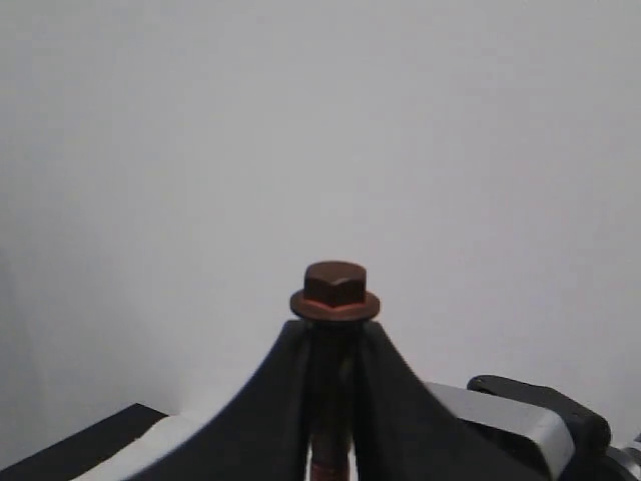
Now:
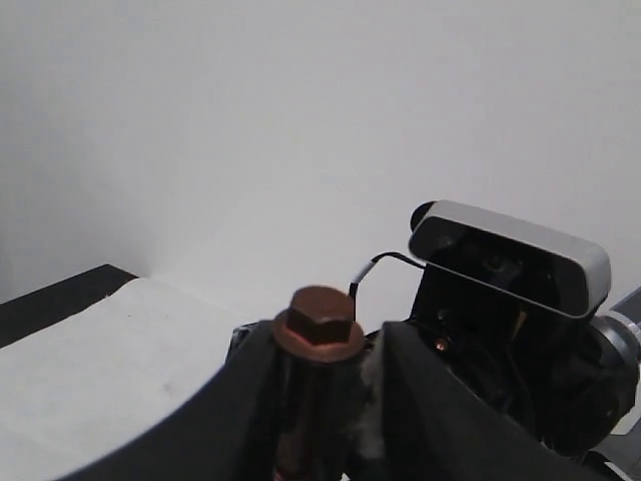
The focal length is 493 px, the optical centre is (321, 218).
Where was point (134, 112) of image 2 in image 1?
[163, 254]
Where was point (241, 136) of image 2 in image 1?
[262, 268]
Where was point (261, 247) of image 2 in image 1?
hidden
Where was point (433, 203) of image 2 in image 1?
moved
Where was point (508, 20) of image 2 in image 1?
[495, 148]
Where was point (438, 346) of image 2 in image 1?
moved
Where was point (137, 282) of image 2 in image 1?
[167, 421]
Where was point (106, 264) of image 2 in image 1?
[136, 403]
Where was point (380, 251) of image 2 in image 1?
hidden
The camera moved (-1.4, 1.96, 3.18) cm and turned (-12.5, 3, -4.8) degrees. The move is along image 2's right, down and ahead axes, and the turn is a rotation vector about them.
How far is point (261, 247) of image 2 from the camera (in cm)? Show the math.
Match in image 1: hidden, so can't triangulate
Depth ≈ 72.3 cm
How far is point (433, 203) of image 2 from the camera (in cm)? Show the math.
Match in image 1: it moved, so can't triangulate
Depth ≈ 21.7 cm
